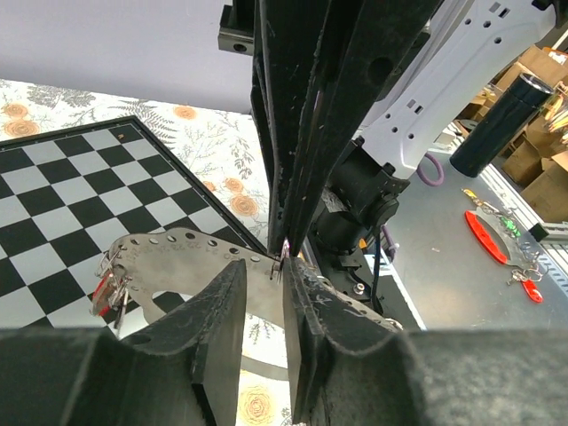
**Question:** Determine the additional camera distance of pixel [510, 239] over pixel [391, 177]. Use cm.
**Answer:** about 29.1 cm

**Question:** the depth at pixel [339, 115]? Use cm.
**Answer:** about 12.2 cm

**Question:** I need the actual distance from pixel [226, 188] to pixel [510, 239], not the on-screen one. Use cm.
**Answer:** about 52.3 cm

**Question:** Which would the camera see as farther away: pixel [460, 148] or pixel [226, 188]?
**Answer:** pixel [460, 148]

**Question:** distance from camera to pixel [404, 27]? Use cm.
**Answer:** about 10.4 cm

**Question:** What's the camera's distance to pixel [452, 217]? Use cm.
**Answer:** about 68.8 cm

